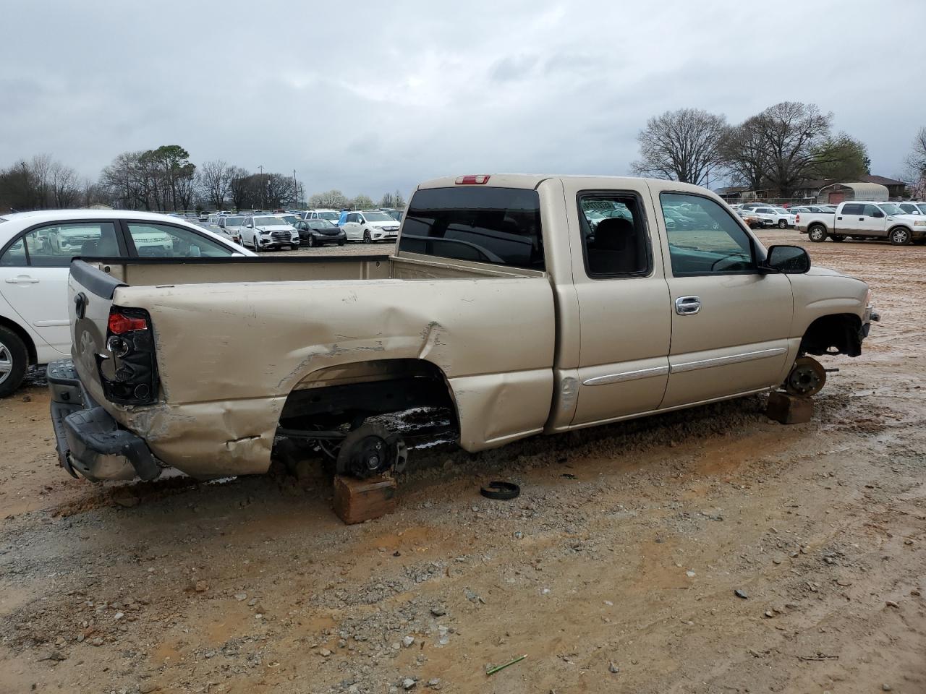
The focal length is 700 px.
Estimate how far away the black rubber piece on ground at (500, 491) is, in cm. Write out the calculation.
Endpoints: (480, 489), (520, 491)
Real size ≈ 24.6 cm
Size in pixels = √((520 - 480)² + (491 - 489)²) = 40 px
Depth = focal length × real size / size in pixels = 700 × 24.6 / 40 = 430.5 cm
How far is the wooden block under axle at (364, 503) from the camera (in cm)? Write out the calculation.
Endpoints: (332, 500), (395, 500)
Real size ≈ 34.5 cm
Size in pixels = 395 - 332 = 63 px
Depth = focal length × real size / size in pixels = 700 × 34.5 / 63 = 383.3 cm
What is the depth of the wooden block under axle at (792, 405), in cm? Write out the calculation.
Endpoints: (766, 403), (813, 415)
Real size ≈ 39.2 cm
Size in pixels = √((813 - 766)² + (415 - 403)²) = 49 px
Depth = focal length × real size / size in pixels = 700 × 39.2 / 49 = 560.0 cm
